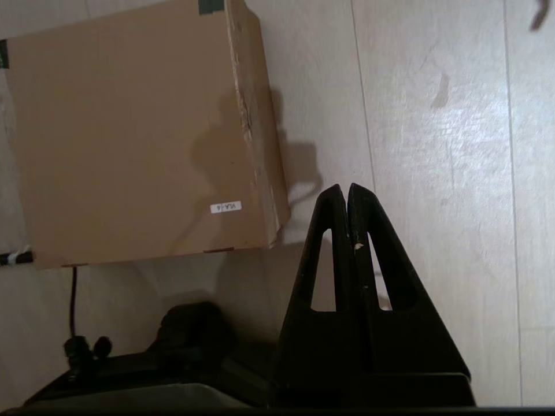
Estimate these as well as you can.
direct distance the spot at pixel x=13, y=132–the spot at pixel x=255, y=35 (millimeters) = 357
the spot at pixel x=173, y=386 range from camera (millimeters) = 445
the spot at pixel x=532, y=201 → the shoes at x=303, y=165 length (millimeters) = No shoes in view
